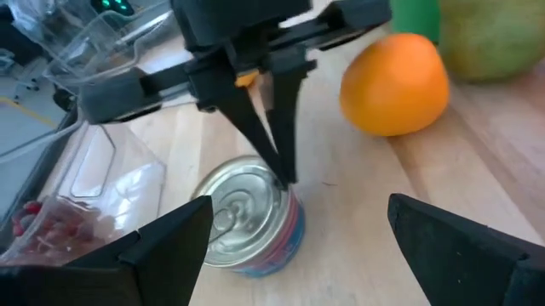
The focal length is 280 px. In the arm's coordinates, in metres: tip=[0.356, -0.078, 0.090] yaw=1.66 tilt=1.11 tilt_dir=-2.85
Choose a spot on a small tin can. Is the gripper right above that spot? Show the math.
Small tin can: at (247, 217)
Where the gripper would land: (347, 277)
Offset right in the image ≈ -0.051 m
Offset up in the image ≈ 0.032 m
Image right, in the arm's axes = (cos(yaw), sin(yaw)) = (cos(1.66), sin(1.66)) = (-0.089, 0.996)
Image up, in the arm's axes = (-sin(yaw), cos(yaw)) = (-0.996, -0.089)
Move = offset right × image right + offset up × image up = -0.051 × (-0.089, 0.996) + 0.032 × (-0.996, -0.089) = (-0.027, -0.054) m
New position = tip + move = (0.356, -0.078) + (-0.027, -0.054) = (0.329, -0.132) m
Distance to move = √((-0.027)² + (-0.054)²) = 0.060 m
Lined up (within 0.02 m)? 0.060 ≥ 0.02, so no
